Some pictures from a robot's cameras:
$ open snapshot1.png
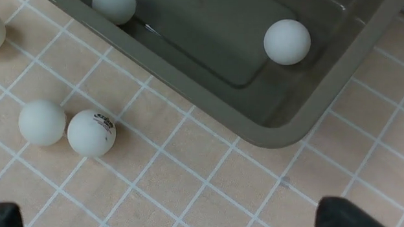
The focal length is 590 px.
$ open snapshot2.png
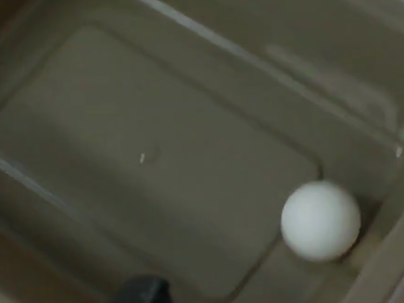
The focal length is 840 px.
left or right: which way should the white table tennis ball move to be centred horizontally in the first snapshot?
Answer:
left
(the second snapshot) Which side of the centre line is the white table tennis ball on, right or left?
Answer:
right
